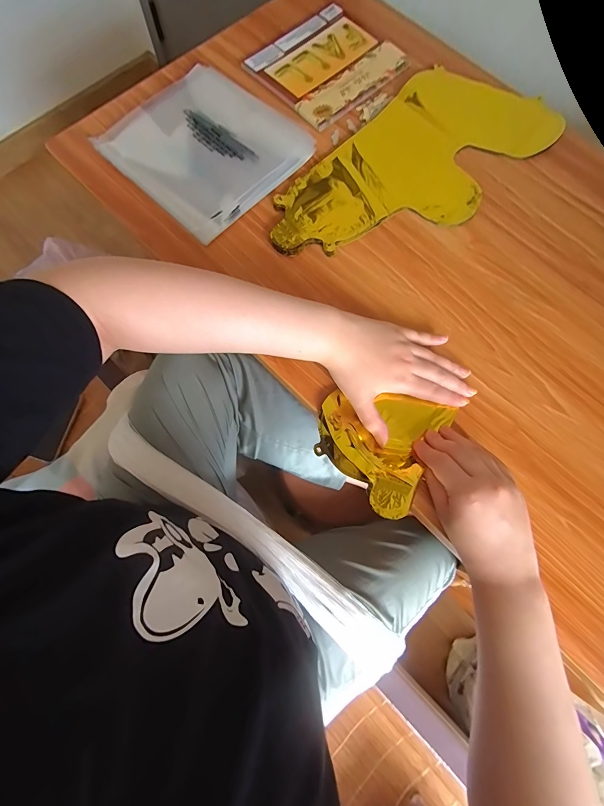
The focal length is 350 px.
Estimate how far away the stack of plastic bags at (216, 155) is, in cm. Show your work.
Edges: (91, 140), (314, 149)
Physical span: about 29.3 cm
Apparent span = sqrt((314 - 91)^2 + (149 - 140)^2) = 223 px
Depth = focal length * physical span / apparent span = 350 * 29.3 / 223 = 46.0 cm
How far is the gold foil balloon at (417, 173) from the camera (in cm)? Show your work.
Edges: (291, 254), (488, 84)
Physical span: about 34.4 cm
Apparent span = sqrt((488 - 291)^2 + (254 - 84)^2) = 260 px
Depth = focal length * physical span / apparent span = 350 * 34.4 / 260 = 46.3 cm
